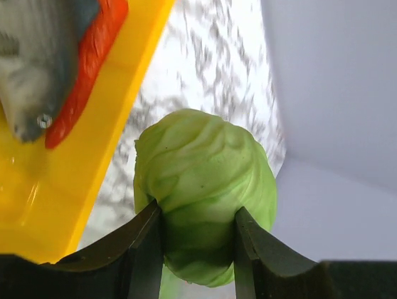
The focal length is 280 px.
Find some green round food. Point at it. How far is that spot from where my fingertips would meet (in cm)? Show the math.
Where the fingertips would meet: at (197, 209), depth ≈ 14.9 cm
Green round food: at (204, 193), depth ≈ 12.0 cm
Ahead = object depth − fingertip depth = 12.0 − 14.9 = -2.9 cm
Right of the fingertips ≈ 0.4 cm
Down from the fingertips ≈ -1.1 cm
Total distance = √(ahead² + right² + down²) = √((-2.9)² + 0.4² + (-1.1)²) = 3.1 cm
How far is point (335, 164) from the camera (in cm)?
90.1
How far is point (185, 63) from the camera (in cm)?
37.5
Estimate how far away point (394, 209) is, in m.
0.861
